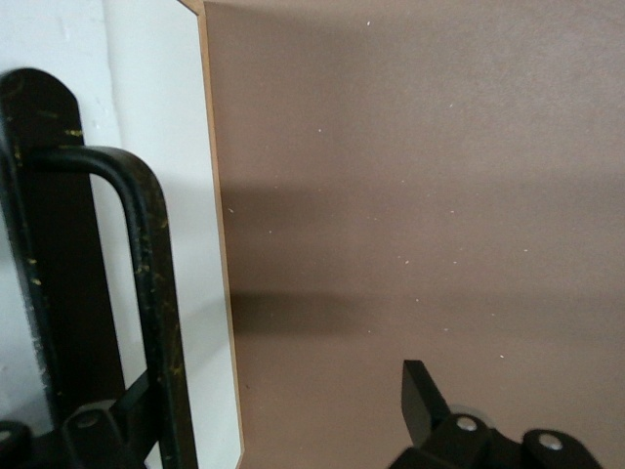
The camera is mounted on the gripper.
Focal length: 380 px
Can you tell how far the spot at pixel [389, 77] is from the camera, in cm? About 24 cm from the camera.
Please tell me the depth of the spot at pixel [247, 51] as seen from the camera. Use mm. Maybe 244 mm.
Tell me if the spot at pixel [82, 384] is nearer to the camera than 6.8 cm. No.
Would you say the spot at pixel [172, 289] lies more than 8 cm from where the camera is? Yes.
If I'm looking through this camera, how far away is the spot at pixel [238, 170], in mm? 263 mm, roughly.
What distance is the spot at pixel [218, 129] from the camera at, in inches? Its depth is about 10 in.
